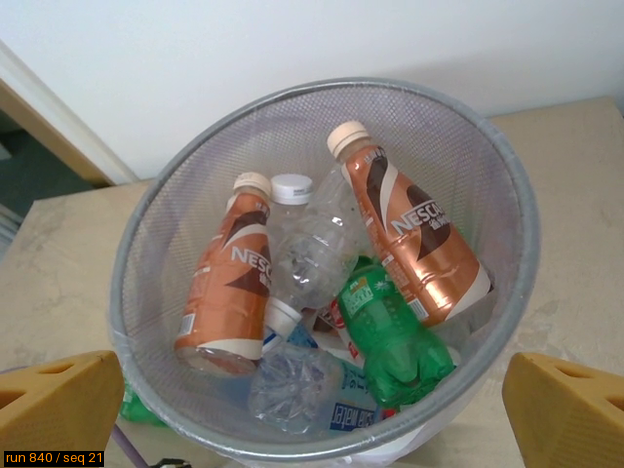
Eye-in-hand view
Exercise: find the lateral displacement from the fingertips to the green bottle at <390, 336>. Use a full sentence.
The arm's lateral step to align the jaws with the green bottle at <390, 336> is 0.055 metres right.
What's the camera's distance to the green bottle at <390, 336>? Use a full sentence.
From the lens, the green bottle at <390, 336> is about 0.271 metres away.
